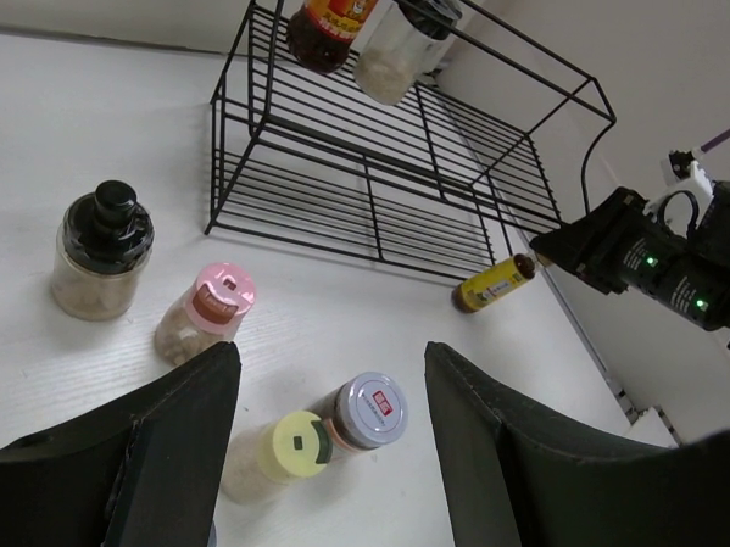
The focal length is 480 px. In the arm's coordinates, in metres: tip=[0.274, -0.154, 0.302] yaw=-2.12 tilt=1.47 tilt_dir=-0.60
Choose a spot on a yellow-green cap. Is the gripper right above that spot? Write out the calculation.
Yellow-green cap: pixel (295, 445)
Where the gripper would land: (155, 499)
Offset right in the picture ≈ 0.071 m
Offset up in the picture ≈ 0.027 m
Picture right, in the arm's axes = (cos(yaw), sin(yaw)) = (cos(-2.12), sin(-2.12)) = (-0.522, -0.853)
Picture up, in the arm's axes = (-sin(yaw), cos(yaw)) = (0.853, -0.522)
Move = offset right × picture right + offset up × picture up = 0.071 × (-0.522, -0.853) + 0.027 × (0.853, -0.522) = (-0.014, -0.075) m
Goal = tip + move = (0.274, -0.154) + (-0.014, -0.075) = (0.260, -0.229) m
Distance to move = √((-0.014)² + (-0.075)²) = 0.076 m
Lined up (within 0.02 m)? 0.076 ≥ 0.02, so no
